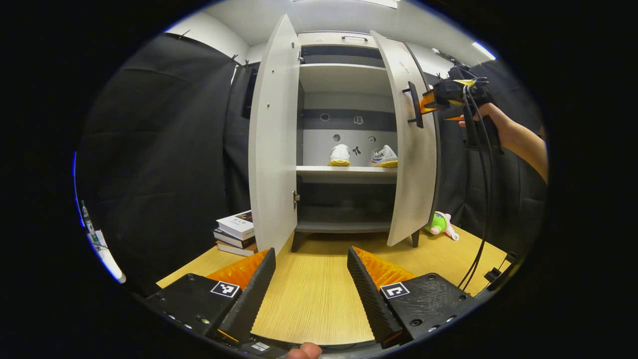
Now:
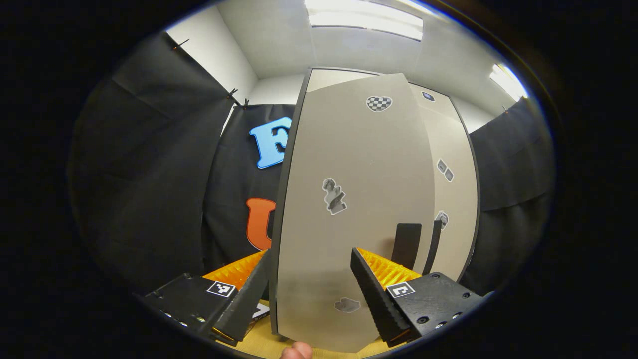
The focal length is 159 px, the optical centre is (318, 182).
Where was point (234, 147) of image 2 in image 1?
[241, 94]
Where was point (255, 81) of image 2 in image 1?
[247, 47]
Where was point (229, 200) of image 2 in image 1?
[243, 130]
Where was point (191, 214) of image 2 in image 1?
[213, 147]
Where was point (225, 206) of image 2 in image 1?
[240, 135]
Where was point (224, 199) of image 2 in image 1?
[239, 130]
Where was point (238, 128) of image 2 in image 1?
[243, 81]
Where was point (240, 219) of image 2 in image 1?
hidden
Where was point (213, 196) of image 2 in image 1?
[230, 130]
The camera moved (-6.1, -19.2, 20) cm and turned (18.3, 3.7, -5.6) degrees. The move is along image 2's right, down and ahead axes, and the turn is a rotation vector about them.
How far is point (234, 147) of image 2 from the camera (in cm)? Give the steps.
In image 1: (241, 94)
Lens distortion: too large to triangulate
Depth by eye ≈ 63.1 cm
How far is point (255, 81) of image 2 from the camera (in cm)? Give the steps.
In image 1: (247, 47)
Lens distortion: too large to triangulate
Depth by eye ≈ 132.6 cm
